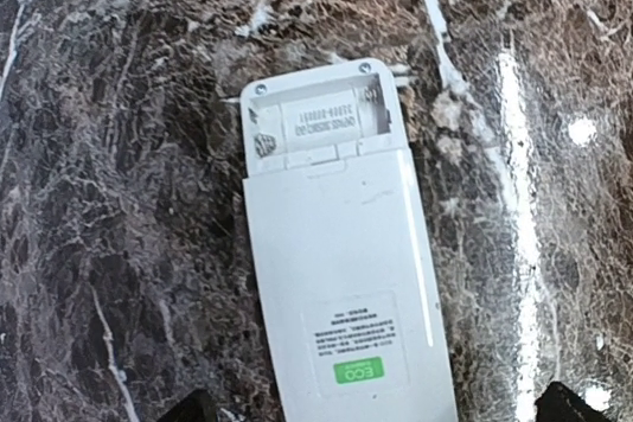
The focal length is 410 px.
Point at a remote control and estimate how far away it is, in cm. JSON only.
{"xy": [339, 291], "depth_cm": 11.9}
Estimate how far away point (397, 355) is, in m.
0.116
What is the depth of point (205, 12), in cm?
15.3
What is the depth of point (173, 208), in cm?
14.3
